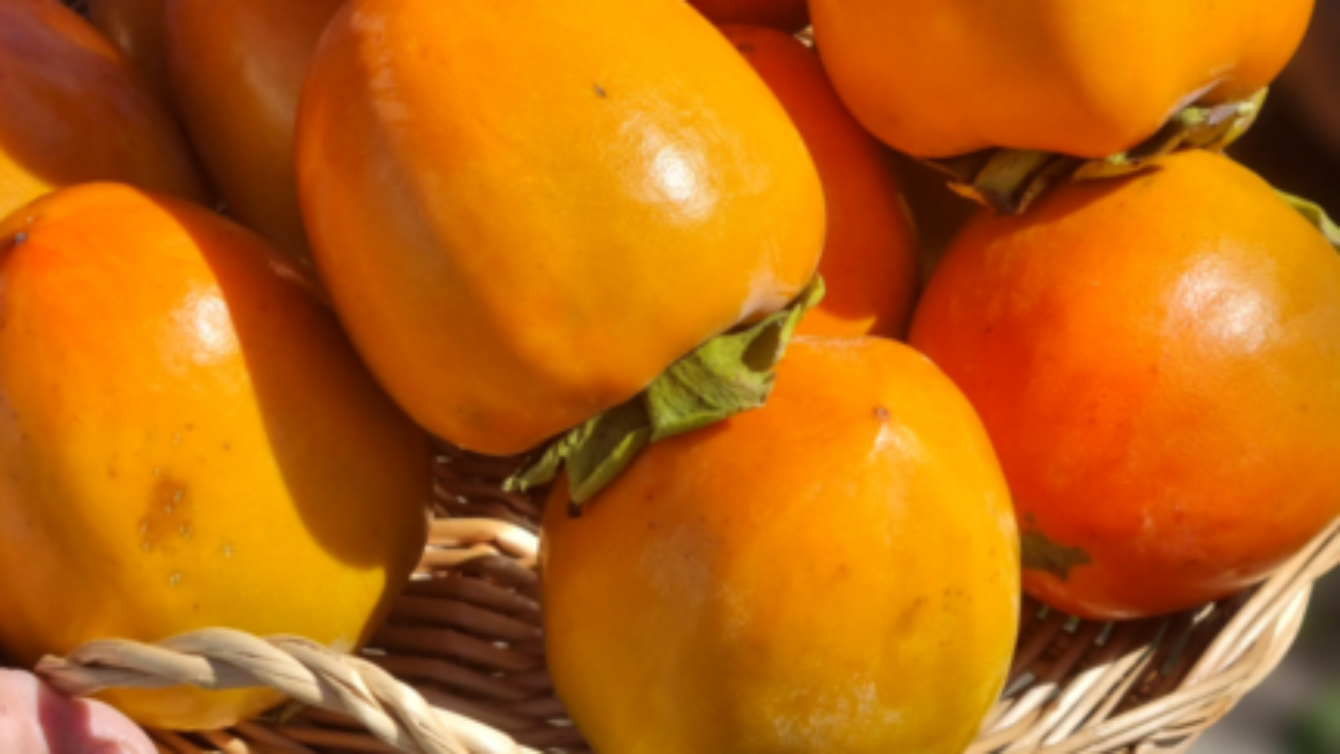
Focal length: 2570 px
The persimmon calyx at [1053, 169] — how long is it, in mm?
Roughly 47 mm.
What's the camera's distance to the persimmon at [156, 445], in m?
Roughly 0.346 m.
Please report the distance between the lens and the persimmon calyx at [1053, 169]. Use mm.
Roughly 380 mm.
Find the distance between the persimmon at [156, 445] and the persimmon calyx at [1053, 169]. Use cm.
Roughly 13.7 cm.
